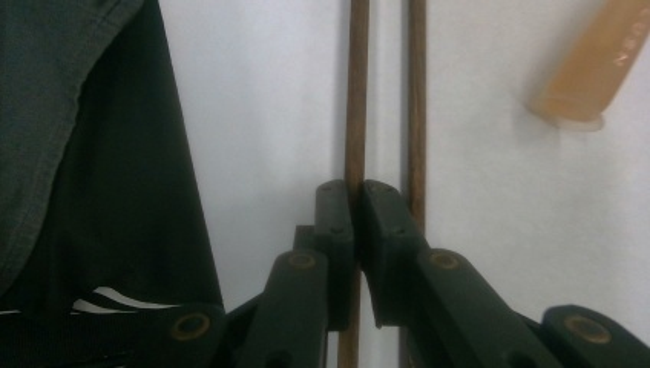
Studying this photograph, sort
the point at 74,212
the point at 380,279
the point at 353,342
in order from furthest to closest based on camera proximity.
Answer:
1. the point at 74,212
2. the point at 353,342
3. the point at 380,279

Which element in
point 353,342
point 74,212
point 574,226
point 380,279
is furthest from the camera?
point 74,212

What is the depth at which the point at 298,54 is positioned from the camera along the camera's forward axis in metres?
0.111

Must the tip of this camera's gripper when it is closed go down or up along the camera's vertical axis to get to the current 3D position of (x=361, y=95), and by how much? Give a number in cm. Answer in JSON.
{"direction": "up", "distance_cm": 3.9}

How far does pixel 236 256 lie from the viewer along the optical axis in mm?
118

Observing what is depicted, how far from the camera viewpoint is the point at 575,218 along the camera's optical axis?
0.123 meters

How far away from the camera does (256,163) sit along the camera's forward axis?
115 millimetres

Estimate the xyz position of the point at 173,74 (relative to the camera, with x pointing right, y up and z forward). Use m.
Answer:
(-0.050, 0.037, 0.110)

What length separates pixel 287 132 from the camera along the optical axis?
11.4 cm

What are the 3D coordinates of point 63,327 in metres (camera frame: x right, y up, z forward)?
(-0.164, -0.090, 0.208)

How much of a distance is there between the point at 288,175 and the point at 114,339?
0.770 feet

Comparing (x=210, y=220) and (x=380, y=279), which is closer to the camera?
(x=380, y=279)

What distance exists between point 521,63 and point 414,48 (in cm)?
3.9

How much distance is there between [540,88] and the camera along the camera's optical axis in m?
0.117

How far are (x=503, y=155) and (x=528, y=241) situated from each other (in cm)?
3.4

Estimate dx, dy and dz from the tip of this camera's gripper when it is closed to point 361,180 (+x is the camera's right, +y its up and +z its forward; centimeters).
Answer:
(0.4, 1.0, 0.1)

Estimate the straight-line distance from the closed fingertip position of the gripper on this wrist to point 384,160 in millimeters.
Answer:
21

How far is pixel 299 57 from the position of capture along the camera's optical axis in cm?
11.1

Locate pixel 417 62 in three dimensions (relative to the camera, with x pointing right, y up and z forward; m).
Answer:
(0.032, 0.042, 0.113)

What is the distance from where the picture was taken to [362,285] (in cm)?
10.2

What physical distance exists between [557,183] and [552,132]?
0.019m

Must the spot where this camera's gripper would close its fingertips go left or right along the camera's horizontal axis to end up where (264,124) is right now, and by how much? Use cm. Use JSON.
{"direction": "left", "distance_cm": 2.9}

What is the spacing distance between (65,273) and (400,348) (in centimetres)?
18.2

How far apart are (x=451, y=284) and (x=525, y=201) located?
0.078 meters

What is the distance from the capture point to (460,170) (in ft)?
0.390

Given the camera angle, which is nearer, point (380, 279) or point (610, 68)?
point (380, 279)

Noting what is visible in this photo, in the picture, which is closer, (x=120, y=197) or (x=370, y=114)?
(x=370, y=114)
